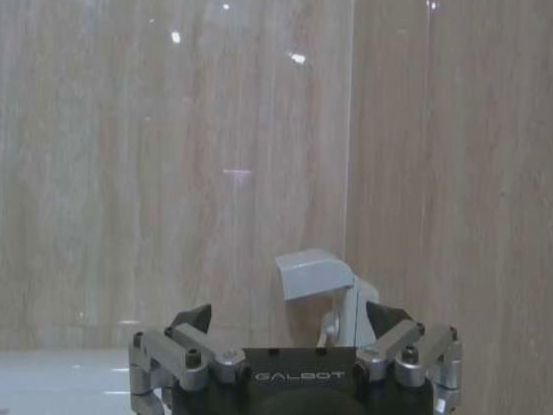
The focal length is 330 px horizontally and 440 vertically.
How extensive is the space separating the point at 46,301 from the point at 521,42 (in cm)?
69.4

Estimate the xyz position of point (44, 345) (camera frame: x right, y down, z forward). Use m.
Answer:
(-0.389, 0.175, 0.541)

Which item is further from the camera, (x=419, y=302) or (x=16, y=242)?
(x=16, y=242)

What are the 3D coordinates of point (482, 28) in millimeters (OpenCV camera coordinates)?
(203, -132, 316)

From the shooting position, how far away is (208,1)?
60.9 cm

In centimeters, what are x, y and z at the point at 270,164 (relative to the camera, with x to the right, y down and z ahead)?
(-0.9, -5.9, 60.4)

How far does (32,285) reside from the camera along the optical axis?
21.49 inches

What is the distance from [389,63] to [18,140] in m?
0.623

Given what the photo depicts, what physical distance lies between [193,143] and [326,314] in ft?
1.092

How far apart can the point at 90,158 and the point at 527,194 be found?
617mm

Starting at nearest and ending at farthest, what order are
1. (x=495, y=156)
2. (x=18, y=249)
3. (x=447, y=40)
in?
(x=495, y=156) → (x=447, y=40) → (x=18, y=249)

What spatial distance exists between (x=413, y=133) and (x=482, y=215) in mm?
152

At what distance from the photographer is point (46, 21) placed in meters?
0.568

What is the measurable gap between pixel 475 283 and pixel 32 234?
655mm

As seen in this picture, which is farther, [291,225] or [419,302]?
[291,225]

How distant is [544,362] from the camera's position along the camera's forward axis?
240 mm

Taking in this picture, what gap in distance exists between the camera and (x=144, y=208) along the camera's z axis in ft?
1.894

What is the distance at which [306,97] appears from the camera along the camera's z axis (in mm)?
619

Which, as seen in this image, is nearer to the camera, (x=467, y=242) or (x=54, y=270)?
(x=467, y=242)

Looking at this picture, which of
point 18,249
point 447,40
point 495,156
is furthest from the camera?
point 18,249

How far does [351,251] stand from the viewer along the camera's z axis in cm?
59.8

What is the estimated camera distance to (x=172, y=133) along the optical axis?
1.934 feet

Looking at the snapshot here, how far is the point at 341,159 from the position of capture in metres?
0.616
